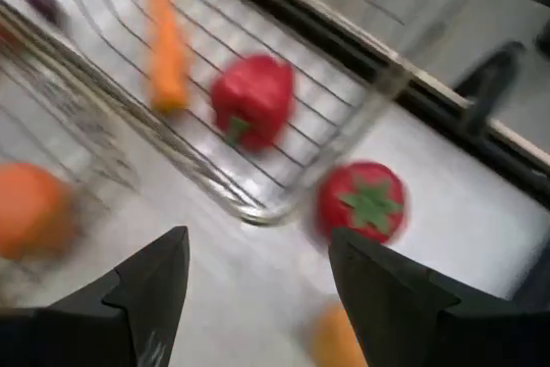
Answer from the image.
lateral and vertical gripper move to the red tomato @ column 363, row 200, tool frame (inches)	3.3 right; 1.5 down
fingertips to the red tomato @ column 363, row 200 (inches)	6.0
